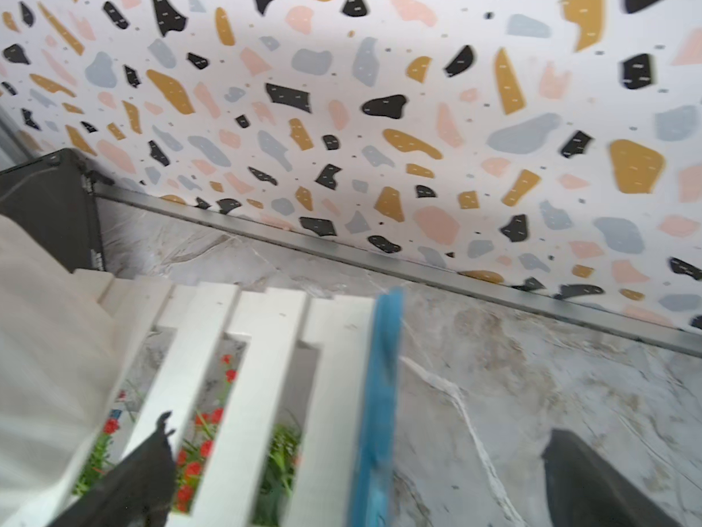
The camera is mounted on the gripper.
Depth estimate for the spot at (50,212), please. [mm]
536 millimetres, roughly.

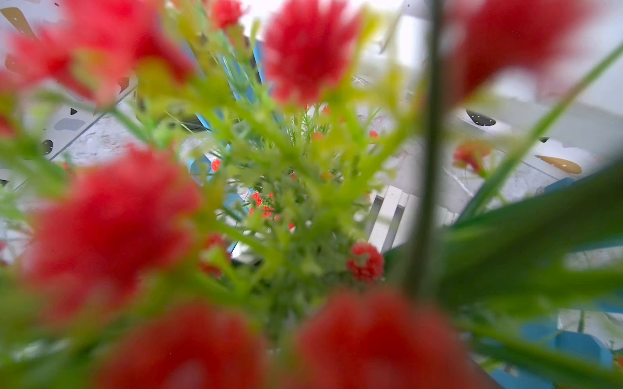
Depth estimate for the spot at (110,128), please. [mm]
408 millimetres, roughly.

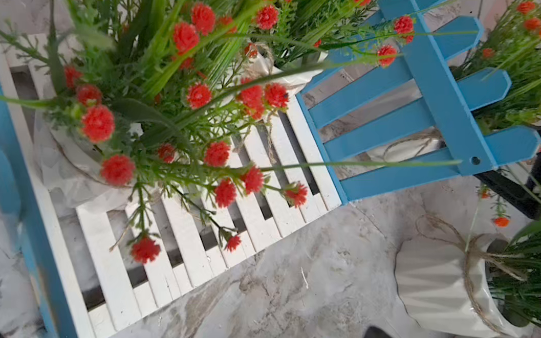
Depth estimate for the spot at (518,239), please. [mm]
350 millimetres, roughly.

